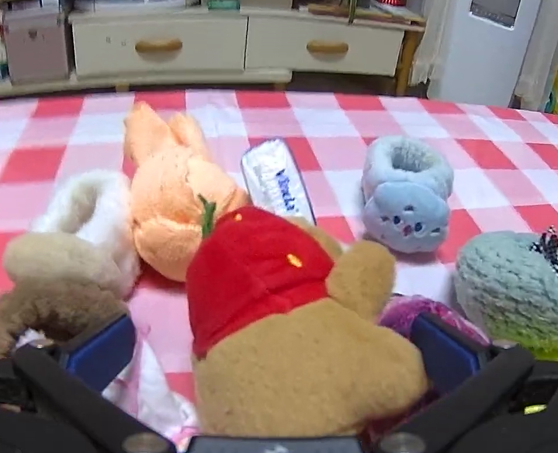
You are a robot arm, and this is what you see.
Input: Taking the surface at (142, 358) as the closer one, how much farther is the surface at (134, 33)? (Unit: mm) Roughly is fine. Leave out the unit.
Output: 968
Input: From where the camera sits, does the surface at (494, 218) lie nearer than the surface at (31, 11)?
Output: Yes.
Input: Okay, the surface at (83, 27) versus the surface at (145, 382): which one's closer to the camera?
Output: surface at (145, 382)
Input: Measure the surface at (134, 33) to the surface at (494, 218), straight line. (Unit: mm) Roughly is fine. Leave out the unit.
Output: 1129
Input: What distance is the surface at (516, 267) from the camera at? (Unit: mm) Roughly is fine. Leave out the unit.
Output: 191
Input: How far off is the surface at (516, 267) from the surface at (31, 11)? (Unit: mm) Roughly is fine. Leave out the unit.
Output: 1302
Input: What distance separates the surface at (145, 382) from the surface at (83, 27)? (Unit: mm) Roughly is fine. Leave out the unit.
Output: 1224
